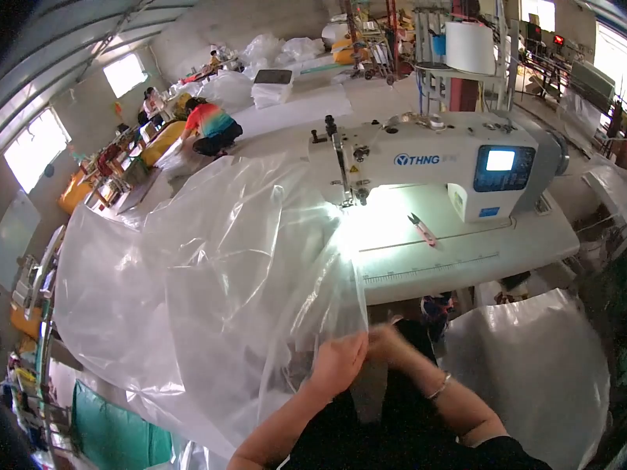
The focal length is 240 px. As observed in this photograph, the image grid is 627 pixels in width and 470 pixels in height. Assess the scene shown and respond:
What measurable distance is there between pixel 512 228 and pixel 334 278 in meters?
0.436

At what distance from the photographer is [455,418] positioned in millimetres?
268

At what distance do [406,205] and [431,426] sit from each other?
481 millimetres

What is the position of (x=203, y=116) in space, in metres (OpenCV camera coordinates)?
(-1.139, -1.196, 2.045)

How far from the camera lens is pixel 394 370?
0.345m

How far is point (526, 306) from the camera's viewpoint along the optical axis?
1.785 feet

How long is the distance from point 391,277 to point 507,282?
76.9 centimetres

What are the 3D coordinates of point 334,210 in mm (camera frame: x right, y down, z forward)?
(51, -58, 581)

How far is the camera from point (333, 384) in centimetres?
30.9

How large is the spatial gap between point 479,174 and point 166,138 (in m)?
3.052

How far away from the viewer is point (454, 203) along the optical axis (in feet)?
1.588

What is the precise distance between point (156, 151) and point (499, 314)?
10.870ft

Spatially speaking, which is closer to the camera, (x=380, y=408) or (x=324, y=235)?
(x=380, y=408)

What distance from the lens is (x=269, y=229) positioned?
47.0 centimetres

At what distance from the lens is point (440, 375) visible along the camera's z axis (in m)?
0.307

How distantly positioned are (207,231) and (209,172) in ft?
0.667

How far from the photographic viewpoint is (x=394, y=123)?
1.204ft

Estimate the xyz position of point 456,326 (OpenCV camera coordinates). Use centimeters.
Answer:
(46.8, 30.2, 64.7)

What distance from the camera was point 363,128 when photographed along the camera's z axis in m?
0.402
